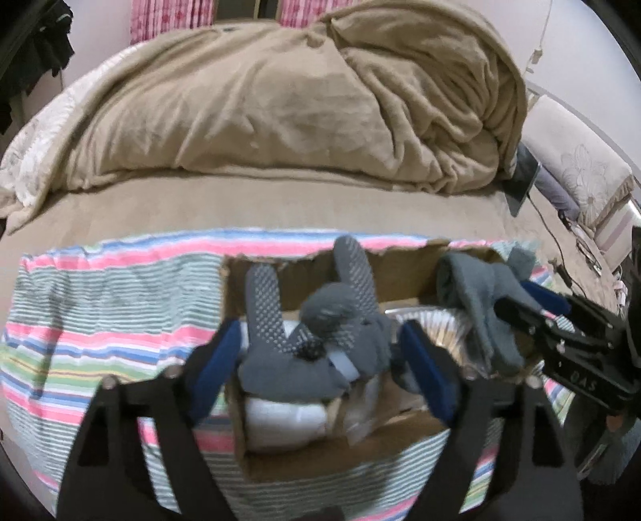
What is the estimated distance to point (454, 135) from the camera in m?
0.360

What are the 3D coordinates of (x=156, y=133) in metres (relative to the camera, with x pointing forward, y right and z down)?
(0.260, -0.230, -0.180)

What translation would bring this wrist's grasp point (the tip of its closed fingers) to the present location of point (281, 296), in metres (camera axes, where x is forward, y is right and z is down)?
(0.046, -0.027, -0.008)

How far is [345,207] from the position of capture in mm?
340

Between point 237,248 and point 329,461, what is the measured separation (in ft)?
0.599

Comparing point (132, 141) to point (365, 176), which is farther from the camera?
point (365, 176)

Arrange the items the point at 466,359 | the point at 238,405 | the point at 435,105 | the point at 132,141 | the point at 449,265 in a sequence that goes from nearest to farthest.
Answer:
1. the point at 238,405
2. the point at 466,359
3. the point at 449,265
4. the point at 132,141
5. the point at 435,105

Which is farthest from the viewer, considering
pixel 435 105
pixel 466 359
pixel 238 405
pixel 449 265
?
pixel 435 105

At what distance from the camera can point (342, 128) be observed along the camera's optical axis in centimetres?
31.7

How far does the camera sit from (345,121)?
1.028ft

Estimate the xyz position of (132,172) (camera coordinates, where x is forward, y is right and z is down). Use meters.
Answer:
(0.300, -0.305, -0.145)

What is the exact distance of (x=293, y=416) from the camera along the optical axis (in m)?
0.121

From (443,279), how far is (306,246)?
0.127 metres

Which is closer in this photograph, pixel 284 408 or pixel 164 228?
pixel 284 408

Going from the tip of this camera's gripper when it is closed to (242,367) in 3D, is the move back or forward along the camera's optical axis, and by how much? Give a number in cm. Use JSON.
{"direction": "back", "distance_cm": 2.0}

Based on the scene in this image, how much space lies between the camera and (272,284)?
0.495ft

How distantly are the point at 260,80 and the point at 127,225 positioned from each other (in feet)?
0.880

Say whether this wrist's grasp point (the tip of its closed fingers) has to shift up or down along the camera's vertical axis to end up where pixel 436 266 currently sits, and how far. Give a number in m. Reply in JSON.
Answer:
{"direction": "up", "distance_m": 0.029}

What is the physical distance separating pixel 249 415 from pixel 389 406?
3.27 inches

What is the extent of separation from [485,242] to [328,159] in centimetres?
27.7

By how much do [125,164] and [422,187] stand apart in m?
0.520

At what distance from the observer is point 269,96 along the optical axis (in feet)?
0.916

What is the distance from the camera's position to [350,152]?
340mm

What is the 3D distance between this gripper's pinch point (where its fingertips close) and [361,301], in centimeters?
3.0

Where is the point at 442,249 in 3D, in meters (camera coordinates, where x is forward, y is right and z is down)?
(0.185, 0.102, -0.009)

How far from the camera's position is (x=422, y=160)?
36.4cm

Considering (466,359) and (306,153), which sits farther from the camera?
(306,153)
